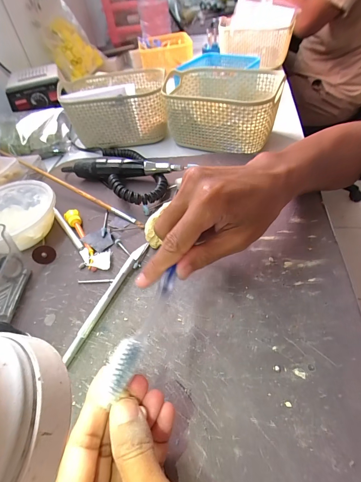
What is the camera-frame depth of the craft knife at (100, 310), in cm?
25.0
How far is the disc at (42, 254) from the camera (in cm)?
28.7
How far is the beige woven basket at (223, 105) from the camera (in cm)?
41.5
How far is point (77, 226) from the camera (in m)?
0.299
